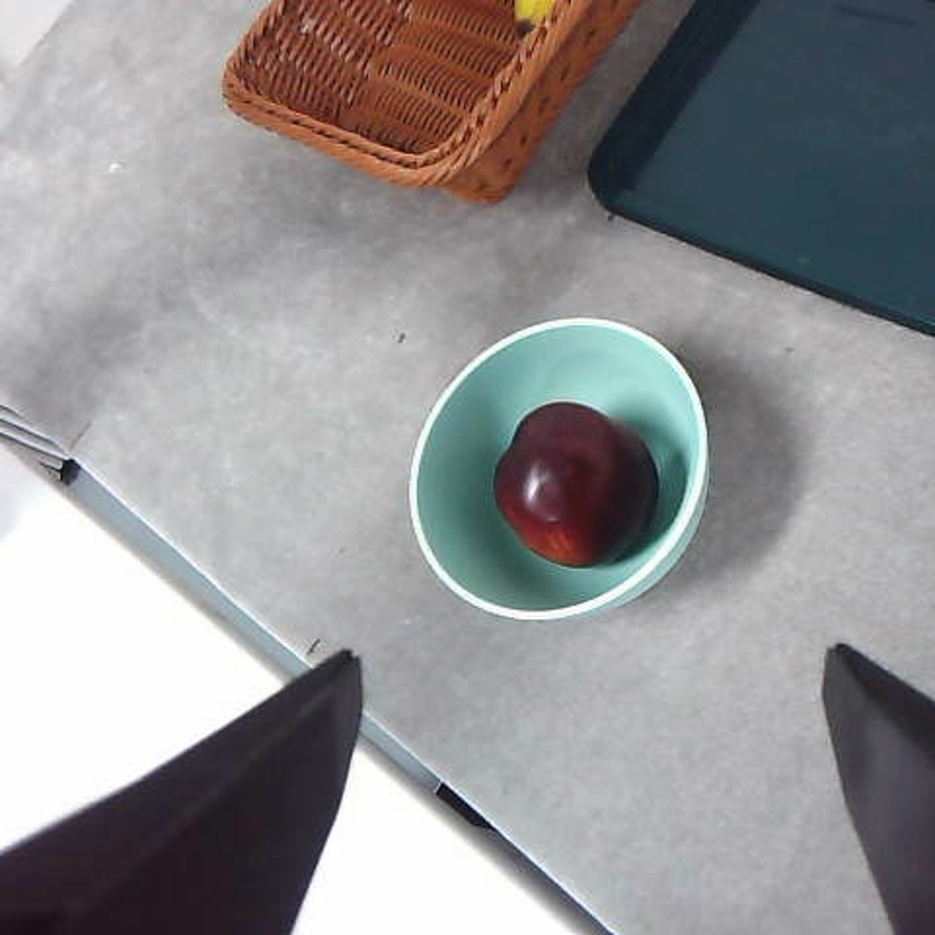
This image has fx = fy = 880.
Your fingertips get to the dark tray at 928,176 if you move the hand 141 mm right, 51 mm up and 285 mm forward.
The left/right gap between the gripper fingers and the bowl at 464,439 measures 55 mm left.
Seen from the wrist camera, the plum at 575,482 is offset from the fingertips by 7 mm left.
The axial distance from the jaws to the plum at 575,482 is 192 mm.
